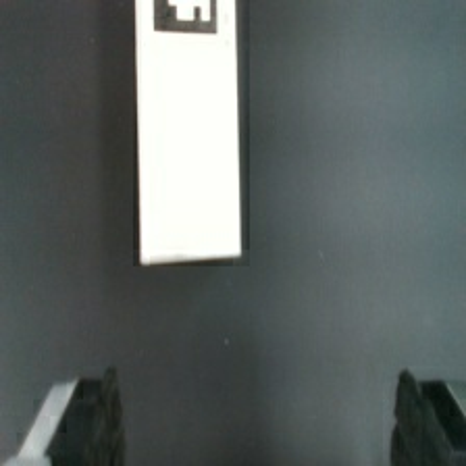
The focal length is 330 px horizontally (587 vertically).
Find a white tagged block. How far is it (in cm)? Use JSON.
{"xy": [192, 136], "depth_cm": 10.1}
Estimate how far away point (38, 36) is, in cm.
12.3
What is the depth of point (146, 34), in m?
0.099
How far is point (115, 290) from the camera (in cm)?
12.6
